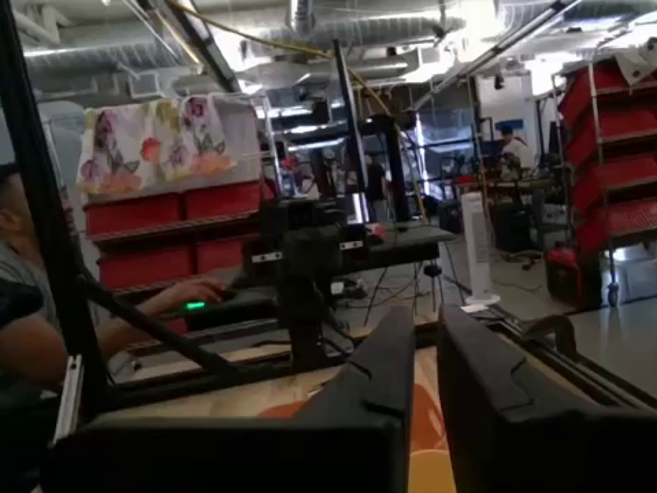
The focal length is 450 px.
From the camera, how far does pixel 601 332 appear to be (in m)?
2.617

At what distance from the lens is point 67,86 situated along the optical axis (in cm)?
428.2

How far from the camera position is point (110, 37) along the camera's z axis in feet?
12.919

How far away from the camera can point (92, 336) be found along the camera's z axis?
765 mm

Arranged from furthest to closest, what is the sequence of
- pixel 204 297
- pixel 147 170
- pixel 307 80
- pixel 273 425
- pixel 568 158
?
1. pixel 307 80
2. pixel 568 158
3. pixel 147 170
4. pixel 204 297
5. pixel 273 425

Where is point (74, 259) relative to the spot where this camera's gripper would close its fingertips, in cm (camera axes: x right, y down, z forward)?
(-42.2, 0.2, 63.9)

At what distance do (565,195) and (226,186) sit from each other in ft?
8.053

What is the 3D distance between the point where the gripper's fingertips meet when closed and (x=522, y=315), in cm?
325.8

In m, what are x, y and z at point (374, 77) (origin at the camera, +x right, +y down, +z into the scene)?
(0.506, -1.840, 4.832)

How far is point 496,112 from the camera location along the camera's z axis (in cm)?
475.8

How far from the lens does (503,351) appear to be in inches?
3.02

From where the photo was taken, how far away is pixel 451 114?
15.747 ft

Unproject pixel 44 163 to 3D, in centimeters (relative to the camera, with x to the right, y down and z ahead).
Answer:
(-42.8, -12.6, 71.8)

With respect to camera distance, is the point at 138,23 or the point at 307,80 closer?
the point at 138,23

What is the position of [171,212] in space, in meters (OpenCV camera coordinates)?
(-0.854, -0.185, 2.546)

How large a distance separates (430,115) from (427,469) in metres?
4.843

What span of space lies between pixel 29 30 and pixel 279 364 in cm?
408.3

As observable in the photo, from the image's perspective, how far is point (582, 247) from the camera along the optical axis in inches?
122.02

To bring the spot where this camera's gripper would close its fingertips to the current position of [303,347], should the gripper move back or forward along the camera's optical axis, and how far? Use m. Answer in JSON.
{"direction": "forward", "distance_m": 0.689}

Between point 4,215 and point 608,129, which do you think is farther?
point 608,129

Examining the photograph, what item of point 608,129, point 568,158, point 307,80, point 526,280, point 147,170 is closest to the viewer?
point 147,170

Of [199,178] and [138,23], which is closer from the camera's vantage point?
[199,178]

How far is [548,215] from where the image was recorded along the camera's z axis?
3.888 meters

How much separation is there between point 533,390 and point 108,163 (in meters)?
2.695

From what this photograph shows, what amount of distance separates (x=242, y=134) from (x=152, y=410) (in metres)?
2.159

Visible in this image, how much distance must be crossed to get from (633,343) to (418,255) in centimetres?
203.6

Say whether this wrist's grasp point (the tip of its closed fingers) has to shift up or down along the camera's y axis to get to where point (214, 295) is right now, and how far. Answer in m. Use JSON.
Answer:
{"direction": "down", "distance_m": 0.103}
